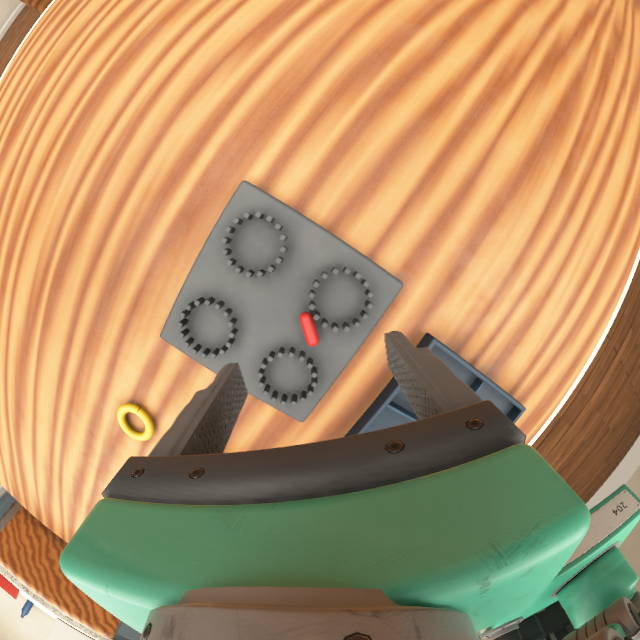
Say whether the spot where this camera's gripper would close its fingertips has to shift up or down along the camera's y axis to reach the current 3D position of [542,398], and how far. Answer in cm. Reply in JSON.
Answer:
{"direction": "down", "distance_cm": 8.0}

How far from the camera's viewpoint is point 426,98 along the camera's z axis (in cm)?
22.5

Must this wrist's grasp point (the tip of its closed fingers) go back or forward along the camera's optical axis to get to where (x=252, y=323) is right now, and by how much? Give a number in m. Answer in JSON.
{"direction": "forward", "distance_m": 0.090}

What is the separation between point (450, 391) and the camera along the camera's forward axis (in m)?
0.097

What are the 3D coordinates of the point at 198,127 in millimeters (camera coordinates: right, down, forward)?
(-119, -188, 229)

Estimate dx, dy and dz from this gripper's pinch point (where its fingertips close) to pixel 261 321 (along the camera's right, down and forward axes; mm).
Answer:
(-51, -27, 89)

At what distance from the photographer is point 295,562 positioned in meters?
0.037

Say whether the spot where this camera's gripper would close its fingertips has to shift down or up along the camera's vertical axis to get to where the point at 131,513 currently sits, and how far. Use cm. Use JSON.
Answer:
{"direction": "down", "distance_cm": 1.7}

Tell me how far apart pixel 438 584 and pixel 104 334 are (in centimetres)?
37.0

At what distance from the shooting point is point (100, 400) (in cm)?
30.4

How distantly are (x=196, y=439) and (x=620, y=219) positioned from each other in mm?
549

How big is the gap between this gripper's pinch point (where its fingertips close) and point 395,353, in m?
0.055

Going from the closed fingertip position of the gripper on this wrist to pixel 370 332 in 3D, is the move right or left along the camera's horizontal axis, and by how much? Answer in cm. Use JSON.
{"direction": "right", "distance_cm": 5.2}

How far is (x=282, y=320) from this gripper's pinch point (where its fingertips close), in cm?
9.9

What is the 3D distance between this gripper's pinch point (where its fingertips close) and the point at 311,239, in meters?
0.123

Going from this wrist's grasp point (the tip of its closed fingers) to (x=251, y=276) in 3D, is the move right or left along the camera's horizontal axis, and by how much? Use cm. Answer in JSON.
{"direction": "left", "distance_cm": 5.6}

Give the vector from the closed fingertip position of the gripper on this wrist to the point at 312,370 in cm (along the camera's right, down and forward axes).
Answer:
(-0.3, 1.9, 9.3)

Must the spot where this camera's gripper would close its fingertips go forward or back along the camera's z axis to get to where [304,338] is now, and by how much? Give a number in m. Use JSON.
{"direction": "forward", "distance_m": 0.095}

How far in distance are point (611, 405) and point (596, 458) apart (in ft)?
1.753

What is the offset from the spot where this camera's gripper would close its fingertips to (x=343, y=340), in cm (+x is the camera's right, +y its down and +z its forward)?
(2.6, -0.9, 9.6)
